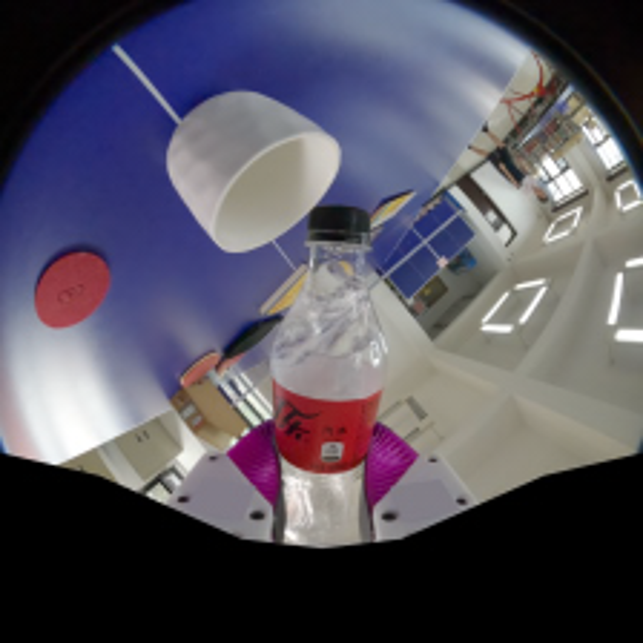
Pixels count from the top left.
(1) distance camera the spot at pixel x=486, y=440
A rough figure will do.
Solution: About 2.5 meters.
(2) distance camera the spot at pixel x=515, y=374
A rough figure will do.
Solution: About 2.6 meters.
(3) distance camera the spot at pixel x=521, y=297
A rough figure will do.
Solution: About 5.0 meters.
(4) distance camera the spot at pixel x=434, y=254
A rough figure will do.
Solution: About 6.0 meters.
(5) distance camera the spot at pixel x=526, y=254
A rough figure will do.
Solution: About 5.8 meters.
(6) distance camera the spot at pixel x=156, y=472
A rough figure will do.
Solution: About 1.9 meters.
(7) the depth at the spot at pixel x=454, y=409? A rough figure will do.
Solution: About 4.0 meters.
